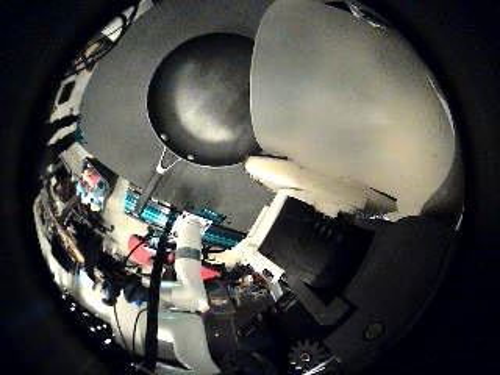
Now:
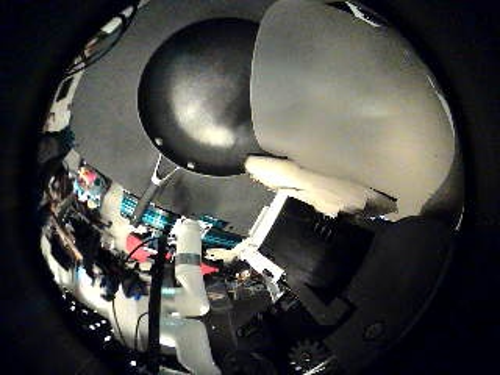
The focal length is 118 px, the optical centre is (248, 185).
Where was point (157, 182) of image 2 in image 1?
[161, 171]
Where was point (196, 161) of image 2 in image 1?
[197, 154]
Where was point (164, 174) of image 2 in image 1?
[167, 165]
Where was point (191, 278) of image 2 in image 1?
[190, 273]
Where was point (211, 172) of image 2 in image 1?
[211, 164]
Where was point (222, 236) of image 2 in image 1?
[222, 234]
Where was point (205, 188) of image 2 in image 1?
[206, 182]
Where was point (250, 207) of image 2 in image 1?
[250, 205]
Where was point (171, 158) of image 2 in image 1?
[174, 151]
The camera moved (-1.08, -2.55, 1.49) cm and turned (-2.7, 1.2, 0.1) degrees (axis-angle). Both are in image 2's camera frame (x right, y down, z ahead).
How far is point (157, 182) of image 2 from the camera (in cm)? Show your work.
In image 1: (161, 171)
Lens distortion: too large to triangulate
Depth ≈ 14.9 cm
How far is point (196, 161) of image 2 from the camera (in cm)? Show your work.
In image 1: (197, 154)
Lens distortion: small
Corrected for the turn = (197, 154) rotated by (2.7, -1.2, -0.1) degrees = (193, 148)
Disparity in y = 148 − 161 = -13 px
Pixels from centre = 148 − 185 = -37 px
Depth = (focal length × move down − pixels from centre × move ahead) / disparity = (118 × (-2.55) − (-37) × 1.49) / (-13) = (-300.9 − (-55.13)) / (-13) = -245.77 / (-13) = 18.9 cm
